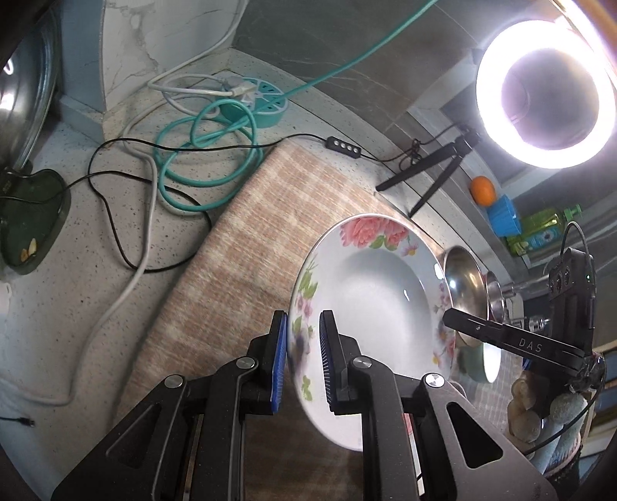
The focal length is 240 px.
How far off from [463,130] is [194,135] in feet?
1.274

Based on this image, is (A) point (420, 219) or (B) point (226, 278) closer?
(B) point (226, 278)

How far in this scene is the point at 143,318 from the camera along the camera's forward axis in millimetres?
186

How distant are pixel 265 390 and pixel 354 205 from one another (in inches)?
11.20

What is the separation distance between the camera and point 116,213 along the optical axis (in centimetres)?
20.0

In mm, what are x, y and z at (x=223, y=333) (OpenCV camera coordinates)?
(-72, 68, 193)

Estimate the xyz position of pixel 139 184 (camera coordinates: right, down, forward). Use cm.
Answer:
(-19.4, -8.4, 22.1)

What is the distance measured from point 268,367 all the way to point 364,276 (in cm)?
12.1

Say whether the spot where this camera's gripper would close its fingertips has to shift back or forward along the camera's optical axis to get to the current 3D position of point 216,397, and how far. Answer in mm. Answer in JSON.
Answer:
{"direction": "back", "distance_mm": 71}

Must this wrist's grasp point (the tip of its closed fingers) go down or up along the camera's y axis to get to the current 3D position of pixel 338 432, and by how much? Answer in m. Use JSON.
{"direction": "down", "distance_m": 0.068}

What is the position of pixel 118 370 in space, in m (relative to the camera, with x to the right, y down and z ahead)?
(-0.178, 0.110, 0.155)

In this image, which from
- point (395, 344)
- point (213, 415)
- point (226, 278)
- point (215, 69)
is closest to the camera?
point (213, 415)

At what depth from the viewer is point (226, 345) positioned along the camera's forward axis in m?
0.190

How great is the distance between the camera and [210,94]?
0.219 metres

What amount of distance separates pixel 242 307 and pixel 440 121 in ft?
1.849

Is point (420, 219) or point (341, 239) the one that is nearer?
point (341, 239)

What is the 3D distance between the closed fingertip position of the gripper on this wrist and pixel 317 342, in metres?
0.024

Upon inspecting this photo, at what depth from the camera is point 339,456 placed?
19.0 centimetres

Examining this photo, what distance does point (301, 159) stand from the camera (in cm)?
29.9

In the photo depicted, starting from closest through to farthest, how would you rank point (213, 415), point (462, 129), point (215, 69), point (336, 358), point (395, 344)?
point (213, 415), point (336, 358), point (395, 344), point (462, 129), point (215, 69)

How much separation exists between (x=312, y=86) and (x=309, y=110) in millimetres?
49

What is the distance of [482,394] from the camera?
341mm

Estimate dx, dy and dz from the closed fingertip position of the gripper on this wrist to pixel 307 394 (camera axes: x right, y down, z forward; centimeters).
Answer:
(0.2, 4.0, -1.8)

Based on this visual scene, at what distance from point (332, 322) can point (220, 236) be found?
146 mm

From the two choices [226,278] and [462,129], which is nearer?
[226,278]

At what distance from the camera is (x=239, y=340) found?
197 millimetres

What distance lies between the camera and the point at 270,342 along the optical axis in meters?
0.092
